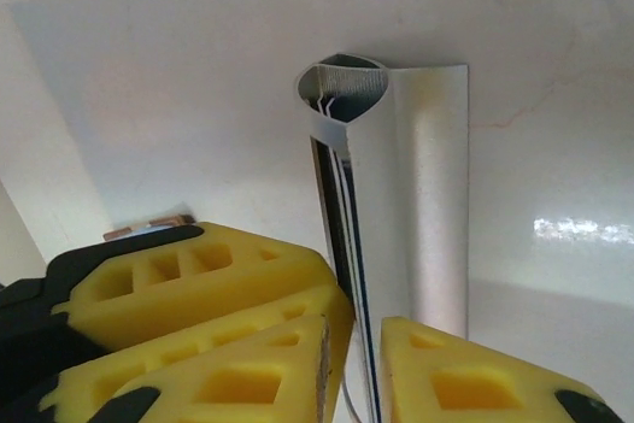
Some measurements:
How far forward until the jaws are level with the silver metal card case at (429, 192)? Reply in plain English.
The fingertips would come level with the silver metal card case at (429, 192) after a forward move of 4.7 cm.
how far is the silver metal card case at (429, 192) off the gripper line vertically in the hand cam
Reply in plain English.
The up/down offset of the silver metal card case at (429, 192) from the tool axis, in the gripper's own frame, is 0.7 cm up.
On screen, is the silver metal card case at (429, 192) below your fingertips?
No.
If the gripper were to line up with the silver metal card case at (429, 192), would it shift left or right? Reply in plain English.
To center on the silver metal card case at (429, 192), the arm must translate right.
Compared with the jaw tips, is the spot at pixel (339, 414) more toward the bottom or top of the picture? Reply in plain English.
The spot at pixel (339, 414) is nearer the bottom of the picture than the jaw tips.
